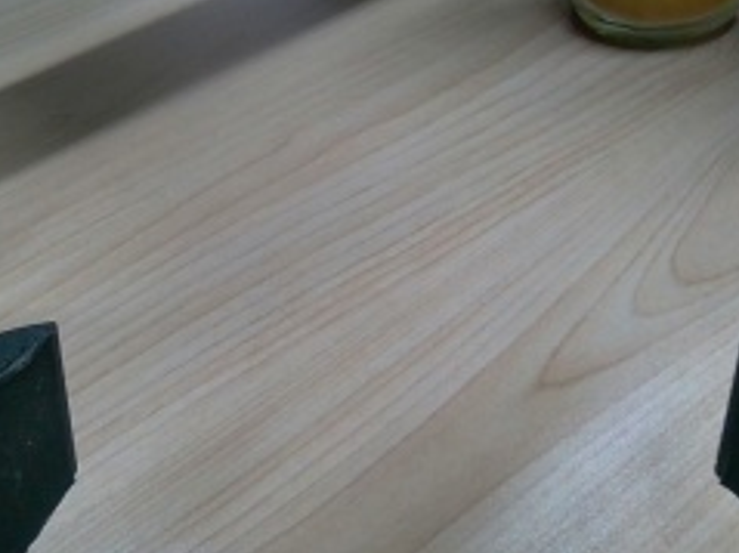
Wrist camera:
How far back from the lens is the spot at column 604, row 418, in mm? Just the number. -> 136
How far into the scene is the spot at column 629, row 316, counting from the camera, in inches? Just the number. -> 6.1
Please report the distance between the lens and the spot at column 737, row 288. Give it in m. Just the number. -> 0.157
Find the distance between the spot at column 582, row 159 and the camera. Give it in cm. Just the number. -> 20.0
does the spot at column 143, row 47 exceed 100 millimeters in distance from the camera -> yes
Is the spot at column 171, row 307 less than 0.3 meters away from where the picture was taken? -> yes
